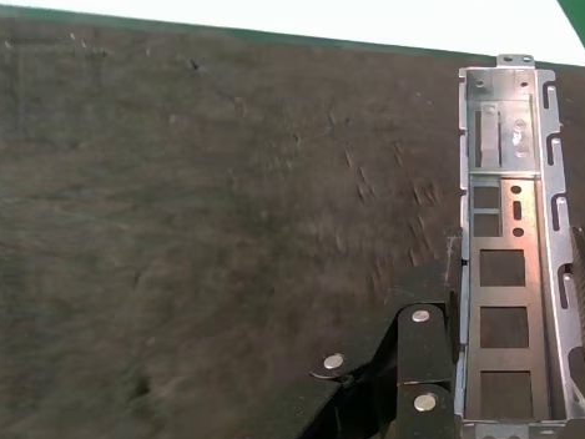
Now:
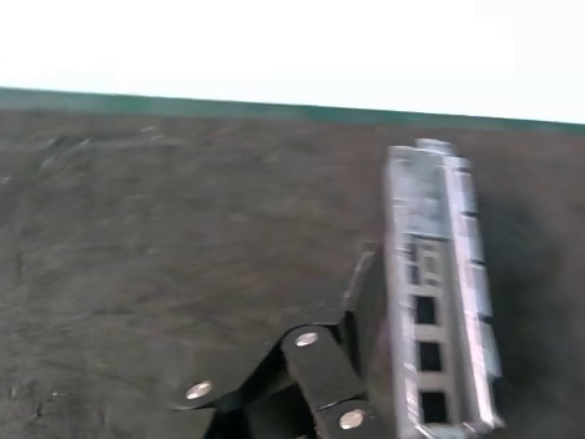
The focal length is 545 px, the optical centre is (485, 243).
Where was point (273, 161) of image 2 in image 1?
[207, 72]
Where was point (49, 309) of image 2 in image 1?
out of view
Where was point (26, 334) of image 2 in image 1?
out of view
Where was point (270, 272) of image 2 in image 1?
[209, 168]
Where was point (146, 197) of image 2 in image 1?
[76, 98]
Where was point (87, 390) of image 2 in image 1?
[26, 265]
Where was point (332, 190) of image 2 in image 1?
[268, 100]
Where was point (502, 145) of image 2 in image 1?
[435, 70]
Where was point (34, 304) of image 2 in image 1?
out of view
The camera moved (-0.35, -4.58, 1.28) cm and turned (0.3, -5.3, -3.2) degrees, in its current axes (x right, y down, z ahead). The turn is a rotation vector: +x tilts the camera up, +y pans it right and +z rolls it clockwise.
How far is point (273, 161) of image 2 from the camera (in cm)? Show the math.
Match in image 1: (207, 72)
Lens distortion: small
Corrected for the turn = (207, 72) rotated by (-0.3, 5.3, 3.2) degrees = (278, 69)
Parallax in y = 69 - 161 = -92 px
Pixels from centre = 69 - 243 = -174 px
Depth = (focal length * move down - pixels from centre * move ahead) / parallax = (545 * (-4.58) - (-174) * 1.28) / (-92) = (-2496.1 - (-222.72)) / (-92) = -2273.38 / (-92) = 24.7 cm
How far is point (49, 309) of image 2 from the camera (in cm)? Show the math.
Match in image 1: out of view, so can't triangulate
Depth ≈ 17.6 cm
